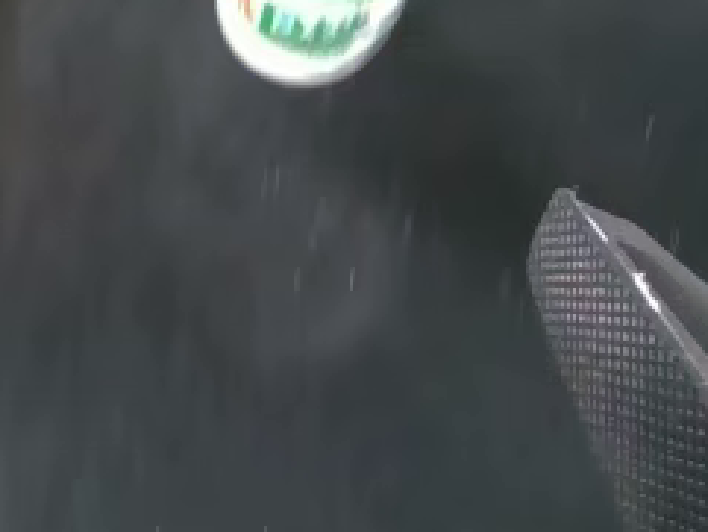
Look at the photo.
From the viewpoint of this photo, the spot at pixel (48, 174) is 270 mm away.
From the viewpoint of this photo, the spot at pixel (157, 318) is 270 mm away.
From the viewpoint of this photo, the spot at pixel (27, 133) is 270 mm away.
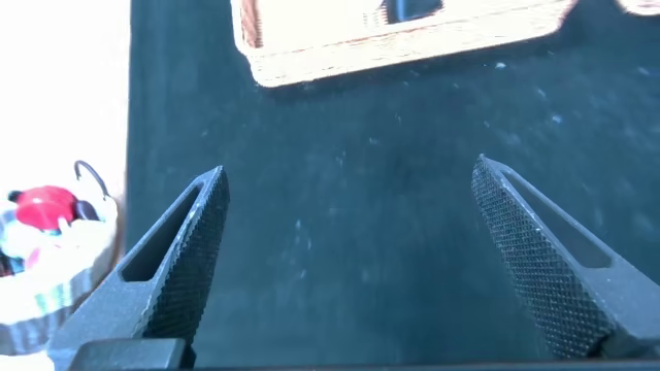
From the viewpoint of this photo, the spot at pixel (372, 198) is 383 mm away.
From the viewpoint of this photo, the spot at pixel (463, 92) is 406 mm away.
From the viewpoint of this photo, the spot at pixel (598, 318) is 67 mm away.
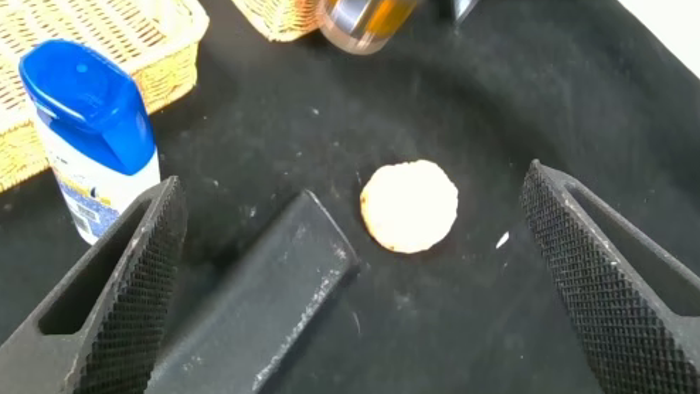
From the viewpoint of this photo, the spot at pixel (661, 116) is 617 mm away.
From the viewpoint of this photo, the spot at pixel (26, 167) is 285 mm away.
From the viewpoint of this photo, the spot at pixel (672, 68) is 677 mm away.
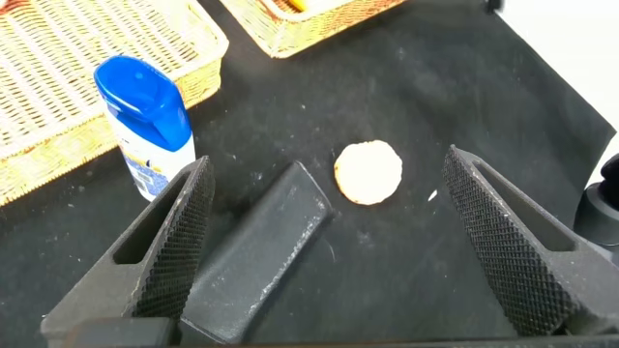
From the viewpoint of this photo, the spot at pixel (486, 181) is 104 mm away.
From the viewpoint of this photo, the spot at pixel (14, 123) is 283 mm away.
From the viewpoint of this photo, the spot at pixel (58, 271) is 258 mm away.
